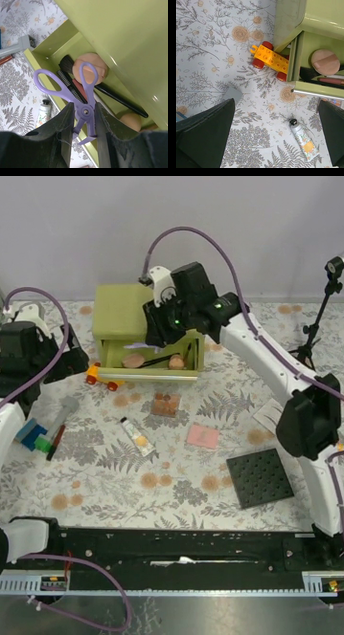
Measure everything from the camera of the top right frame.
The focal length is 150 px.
For the cream tube at (303, 139), the width is 0.03m.
